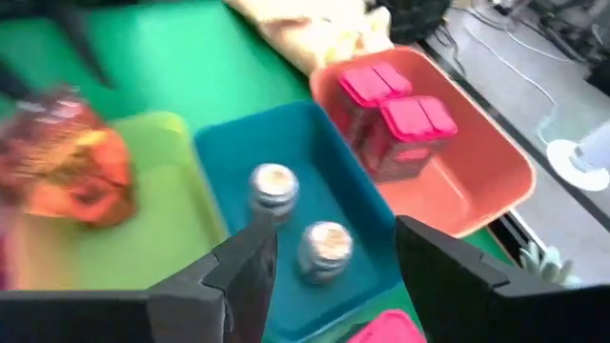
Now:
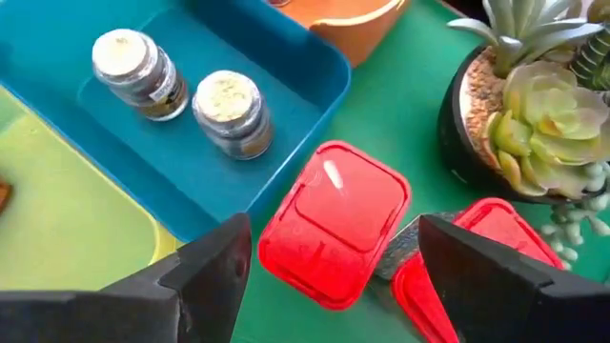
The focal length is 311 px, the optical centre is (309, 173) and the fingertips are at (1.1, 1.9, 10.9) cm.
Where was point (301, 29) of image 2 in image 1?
[391, 214]
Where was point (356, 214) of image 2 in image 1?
out of view
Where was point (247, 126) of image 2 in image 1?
[332, 267]
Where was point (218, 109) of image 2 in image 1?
[322, 247]
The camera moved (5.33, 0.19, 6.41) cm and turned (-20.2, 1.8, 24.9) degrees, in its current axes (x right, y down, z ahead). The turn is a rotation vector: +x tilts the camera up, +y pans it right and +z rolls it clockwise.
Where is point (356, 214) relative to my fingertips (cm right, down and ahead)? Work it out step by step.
In image 1: out of view, so can't triangulate
Depth by eye ≈ 12.9 cm
Right of the camera = (x - centre x) × depth / focal length = (356 - 309) × 12.9 / 311 = 1.9 cm
Down from the camera = (y - centre y) × depth / focal length = (214 - 173) × 12.9 / 311 = 1.7 cm
From the fingertips = (right, down, depth) - fingertips = (1.9, 1.7, 12.9) - (1.1, 1.9, 10.9) = (0.8, -0.2, 2.0) cm
Between the fingers? no
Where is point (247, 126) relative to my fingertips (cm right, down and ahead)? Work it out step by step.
In image 1: (332, 267)
Lens distortion: small
Without the rotation = (332, 267) rotated by (20.2, -1.8, -24.9) degrees = (335, 142)
Disparity in x = 335 - 247 = 88 px
Pixels from centre = 335 - 309 = 26 px
Depth = (focal length × move right - pixels from centre × move ahead) / disparity = (311 × 5.33 - 26 × 6.41) / 88 = (1657.63 - 166.66) / 88 = 1490.97 / 88 = 16.9 cm
Right of the camera = (x - centre x) × depth / focal length = (247 - 309) × 16.9 / 311 = -3.4 cm
Down from the camera = (y - centre y) × depth / focal length = (126 - 173) × 16.9 / 311 = -2.6 cm
From the fingertips = (right, down, depth) - fingertips = (-3.4, -2.6, 16.9) - (1.1, 1.9, 10.9) = (-4.5, -4.5, 6.0) cm
Between the fingers? no
